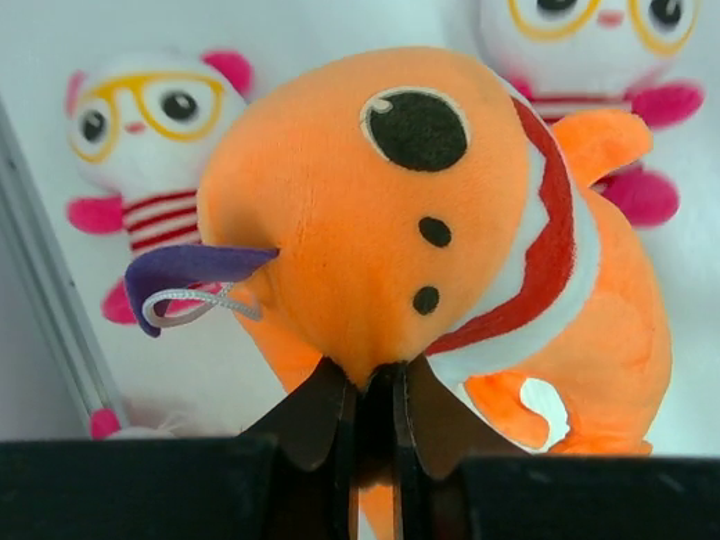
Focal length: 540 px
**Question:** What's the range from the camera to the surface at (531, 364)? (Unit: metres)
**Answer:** 0.163

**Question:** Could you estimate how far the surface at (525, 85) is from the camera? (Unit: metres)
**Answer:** 0.337

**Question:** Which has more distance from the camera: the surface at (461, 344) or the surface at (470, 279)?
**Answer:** surface at (461, 344)

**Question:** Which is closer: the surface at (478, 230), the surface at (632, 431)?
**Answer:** surface at (478, 230)

